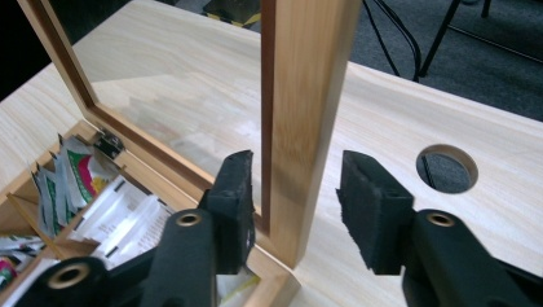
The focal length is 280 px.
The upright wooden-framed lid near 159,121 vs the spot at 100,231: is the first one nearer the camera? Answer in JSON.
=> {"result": false}
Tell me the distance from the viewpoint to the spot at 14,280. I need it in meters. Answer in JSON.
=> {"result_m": 0.186}
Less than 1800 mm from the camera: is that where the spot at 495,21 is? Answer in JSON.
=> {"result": true}
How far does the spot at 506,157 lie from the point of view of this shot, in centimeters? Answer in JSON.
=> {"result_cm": 24.7}
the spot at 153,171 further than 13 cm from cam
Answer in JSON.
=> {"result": true}
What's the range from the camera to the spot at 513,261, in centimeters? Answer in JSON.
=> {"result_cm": 20.7}
